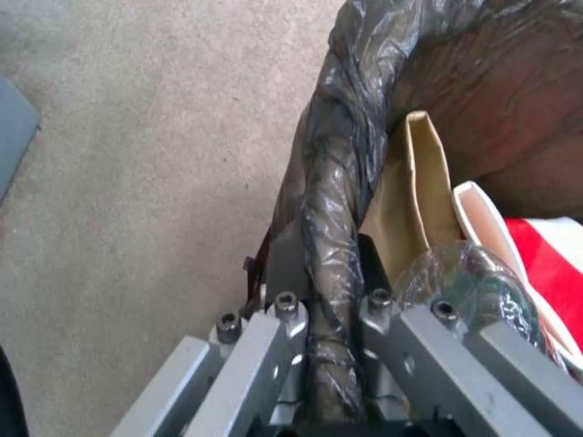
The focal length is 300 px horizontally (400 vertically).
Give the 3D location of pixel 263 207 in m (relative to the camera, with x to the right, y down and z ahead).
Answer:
(-0.033, -0.012, 0.369)

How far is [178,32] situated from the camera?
39.2 cm

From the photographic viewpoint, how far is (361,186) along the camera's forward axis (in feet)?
0.435

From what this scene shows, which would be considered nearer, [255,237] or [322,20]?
[255,237]

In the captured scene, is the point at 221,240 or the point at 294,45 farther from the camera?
the point at 294,45

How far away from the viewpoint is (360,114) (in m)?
0.135

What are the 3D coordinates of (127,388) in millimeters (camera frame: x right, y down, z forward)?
(-190, 148, 343)

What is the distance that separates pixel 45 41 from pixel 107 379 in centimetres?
31.7

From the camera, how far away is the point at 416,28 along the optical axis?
0.153 metres

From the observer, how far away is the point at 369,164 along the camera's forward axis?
5.38 inches

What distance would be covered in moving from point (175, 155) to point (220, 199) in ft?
0.228

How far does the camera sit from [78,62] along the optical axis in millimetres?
362

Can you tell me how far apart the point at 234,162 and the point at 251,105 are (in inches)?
2.54

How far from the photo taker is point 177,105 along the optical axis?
0.375 m

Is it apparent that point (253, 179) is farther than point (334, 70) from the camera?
Yes

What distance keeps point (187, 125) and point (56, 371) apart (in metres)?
0.261

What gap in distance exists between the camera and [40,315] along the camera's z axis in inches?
13.21

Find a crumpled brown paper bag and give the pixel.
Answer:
(416, 193)
